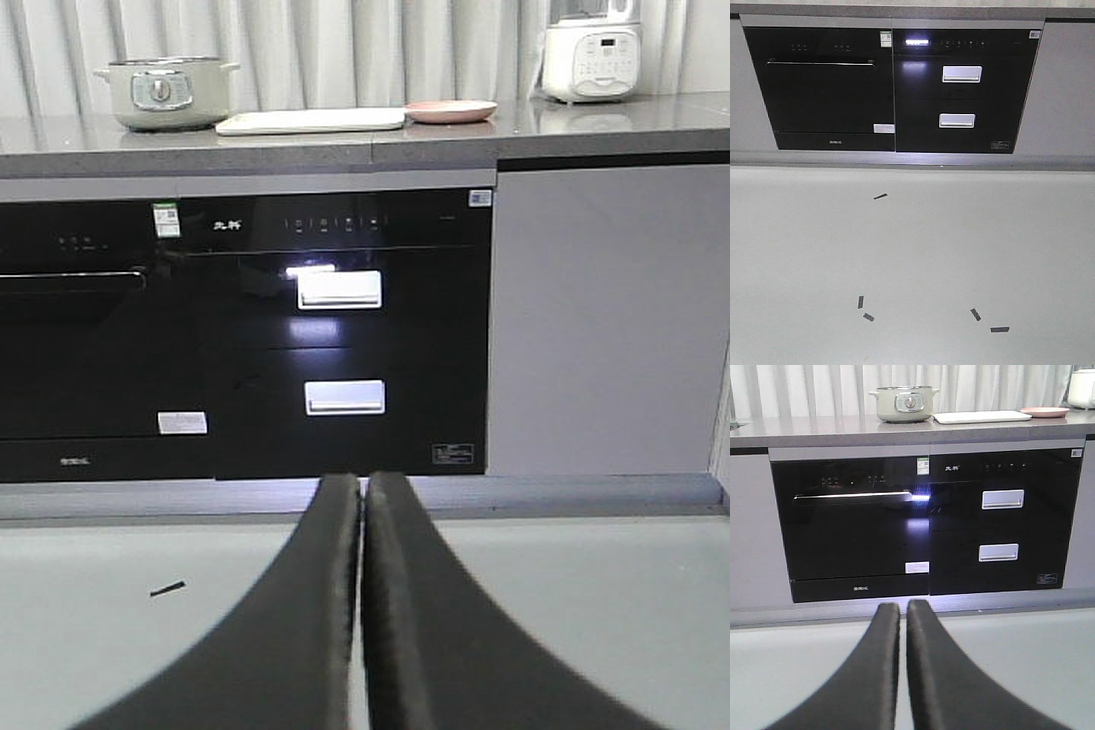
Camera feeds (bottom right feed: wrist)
From one end to the other, the black oven fronts near (848, 540) are roughly one hundred sixteen centimetres.
The camera's distance to the black oven fronts near (848, 540) comes out to one hundred fifty centimetres.
The camera sees the cream pot near (903, 403) at a depth of one hundred forty-nine centimetres.
